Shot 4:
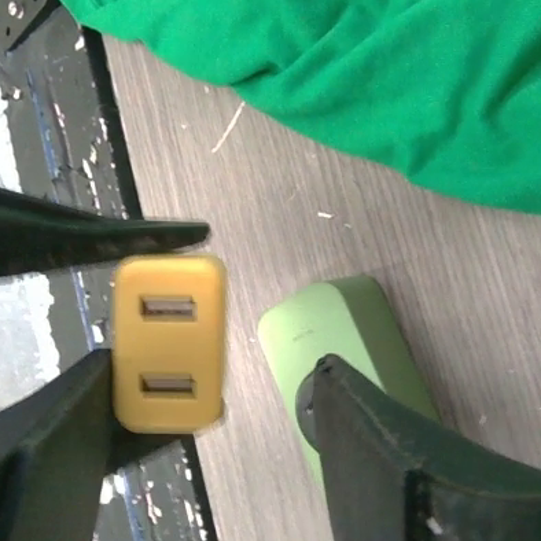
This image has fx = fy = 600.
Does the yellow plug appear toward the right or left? left
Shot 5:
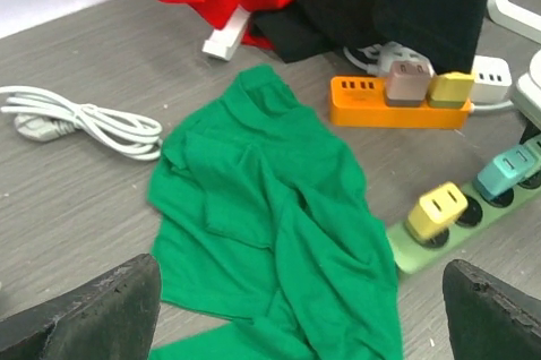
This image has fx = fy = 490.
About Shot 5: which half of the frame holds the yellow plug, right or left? right
